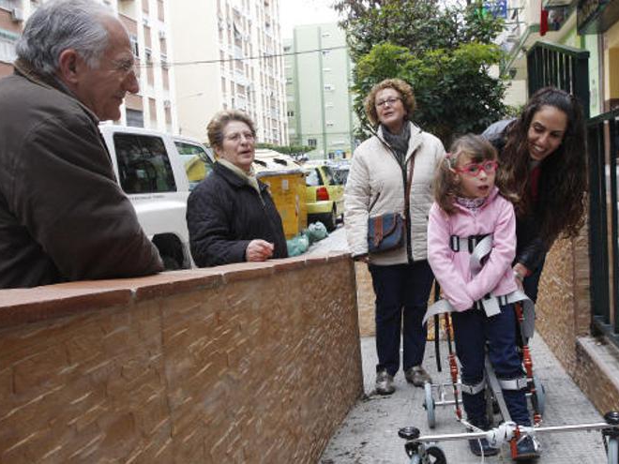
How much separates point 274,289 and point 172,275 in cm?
85

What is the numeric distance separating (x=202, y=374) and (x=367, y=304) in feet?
14.0

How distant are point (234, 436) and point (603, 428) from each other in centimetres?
142

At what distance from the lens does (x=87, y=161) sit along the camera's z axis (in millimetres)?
1803

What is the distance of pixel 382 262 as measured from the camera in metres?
4.41

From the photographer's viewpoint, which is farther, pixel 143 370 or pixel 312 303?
pixel 312 303

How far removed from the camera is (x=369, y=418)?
4.09 metres

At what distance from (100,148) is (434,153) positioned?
9.55ft

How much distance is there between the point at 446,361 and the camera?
518 cm

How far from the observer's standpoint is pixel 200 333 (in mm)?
2068

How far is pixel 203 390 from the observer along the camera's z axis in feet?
6.71

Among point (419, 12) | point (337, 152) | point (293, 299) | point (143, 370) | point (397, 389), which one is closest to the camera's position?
point (143, 370)

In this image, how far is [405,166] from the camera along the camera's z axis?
14.4 ft

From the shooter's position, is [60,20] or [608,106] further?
[608,106]

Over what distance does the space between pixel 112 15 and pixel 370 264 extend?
269 centimetres

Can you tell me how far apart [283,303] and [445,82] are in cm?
710

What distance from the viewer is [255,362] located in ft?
8.44

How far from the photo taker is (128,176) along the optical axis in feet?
24.9

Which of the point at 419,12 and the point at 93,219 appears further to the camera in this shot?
the point at 419,12

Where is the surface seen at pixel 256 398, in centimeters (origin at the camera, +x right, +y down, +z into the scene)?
(-19, 59, 254)

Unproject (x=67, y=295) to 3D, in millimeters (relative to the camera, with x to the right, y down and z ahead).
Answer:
(-466, 123, 1406)

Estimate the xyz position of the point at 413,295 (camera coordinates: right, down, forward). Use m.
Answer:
(0.66, 0.41, 4.51)

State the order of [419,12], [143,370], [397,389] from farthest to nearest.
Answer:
[419,12] → [397,389] → [143,370]
